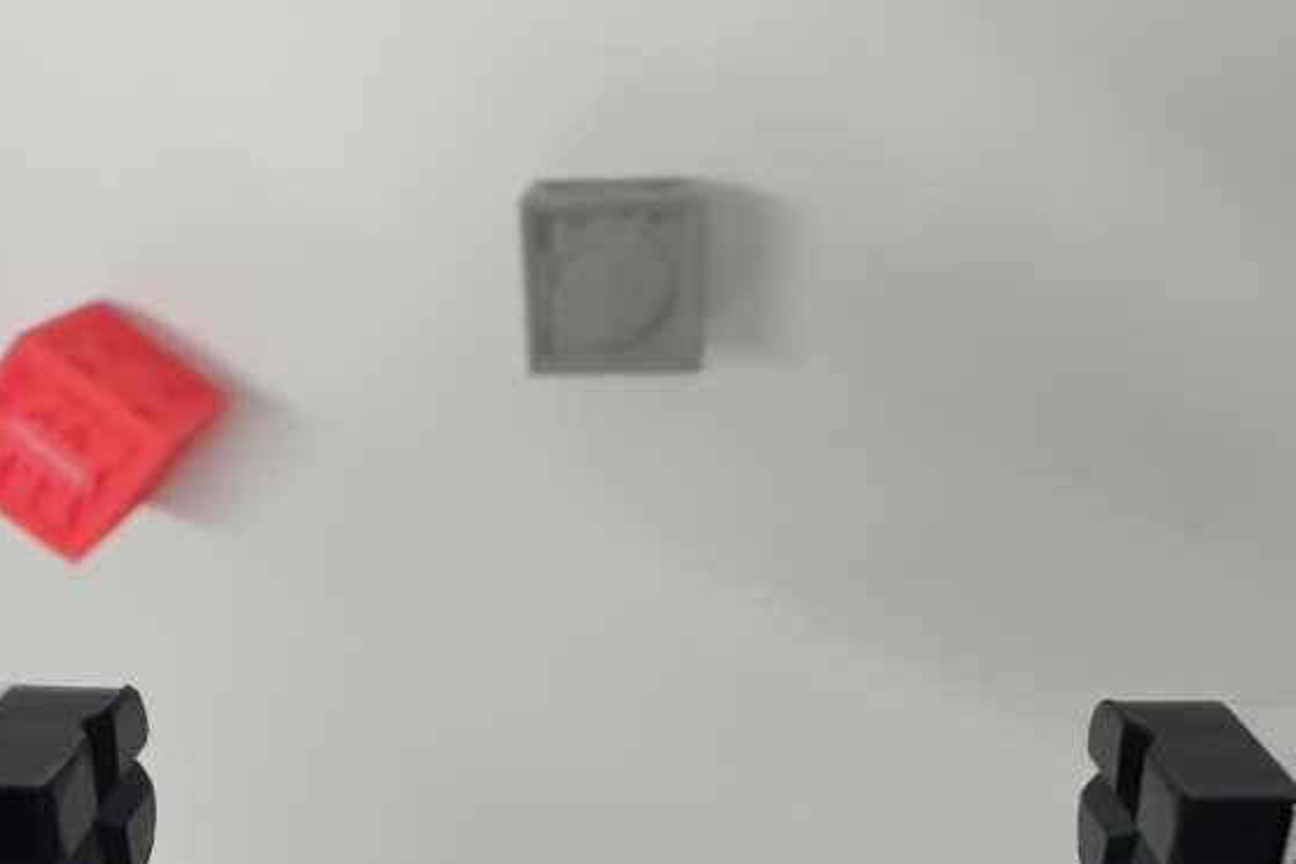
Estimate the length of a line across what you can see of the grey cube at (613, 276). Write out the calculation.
Physical size ≈ 5.2 cm
Opposite edges: (526, 276), (701, 276)
Apparent size = 701 − 526 = 175 px
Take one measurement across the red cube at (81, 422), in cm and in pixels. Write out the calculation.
Physical size ≈ 7.2 cm
Opposite edges: (10, 517), (147, 337)
Apparent size = √((147 − 10)² + (517 − 337)²) = 226 px
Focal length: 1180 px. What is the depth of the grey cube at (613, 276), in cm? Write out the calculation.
Depth = focal length × physical size ÷ apparent size = 1180 × 5.2 ÷ 175 = 35.1 cm
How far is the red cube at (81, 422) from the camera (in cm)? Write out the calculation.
Depth = focal length × physical size ÷ apparent size = 1180 × 7.2 ÷ 226 = 37.6 cm
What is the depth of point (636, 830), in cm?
46.5
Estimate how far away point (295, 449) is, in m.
0.422
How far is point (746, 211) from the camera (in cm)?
39.8
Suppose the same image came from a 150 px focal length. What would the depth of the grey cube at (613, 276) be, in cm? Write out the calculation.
Depth = focal length × physical size ÷ apparent size = 150 × 5.2 ÷ 175 = 4.5 cm
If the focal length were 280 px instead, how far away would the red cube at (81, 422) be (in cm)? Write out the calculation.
Depth = focal length × physical size ÷ apparent size = 280 × 7.2 ÷ 226 = 8.9 cm
